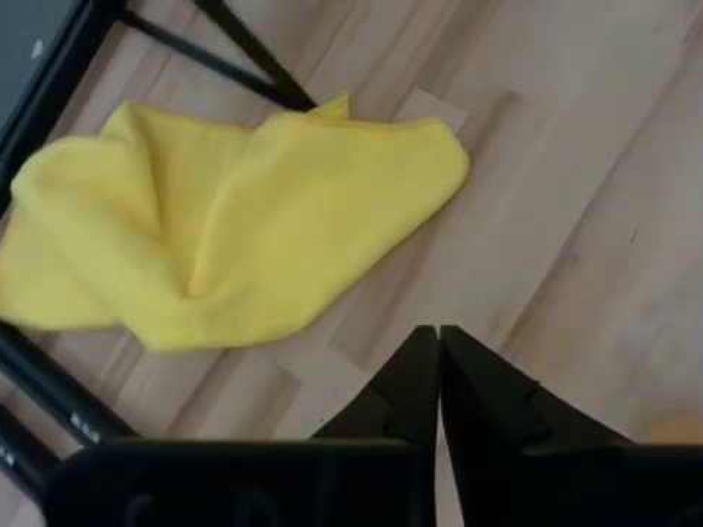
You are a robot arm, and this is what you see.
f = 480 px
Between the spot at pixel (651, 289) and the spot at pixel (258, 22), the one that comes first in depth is the spot at pixel (651, 289).
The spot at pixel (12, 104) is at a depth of 41.0 cm.
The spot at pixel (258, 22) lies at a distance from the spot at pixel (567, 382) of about 32.8 cm.
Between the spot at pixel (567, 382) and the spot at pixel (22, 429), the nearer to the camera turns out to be the spot at pixel (567, 382).
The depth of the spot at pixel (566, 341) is 26.5 cm.
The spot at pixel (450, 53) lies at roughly 30.8 cm from the camera.
